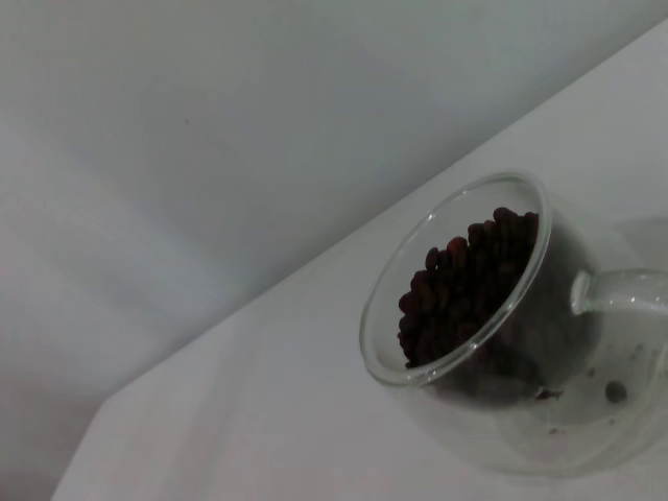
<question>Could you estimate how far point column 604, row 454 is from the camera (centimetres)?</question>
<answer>Roughly 22 cm.</answer>
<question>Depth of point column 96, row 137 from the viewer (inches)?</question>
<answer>Somewhere near 19 in.</answer>
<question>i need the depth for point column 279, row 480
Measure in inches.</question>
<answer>It's 15 in away.</answer>
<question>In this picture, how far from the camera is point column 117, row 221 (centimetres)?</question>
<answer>Looks like 56 cm.</answer>
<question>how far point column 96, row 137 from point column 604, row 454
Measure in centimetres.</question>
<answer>Estimated: 42 cm.</answer>
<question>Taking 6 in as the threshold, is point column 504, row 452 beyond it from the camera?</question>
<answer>Yes</answer>
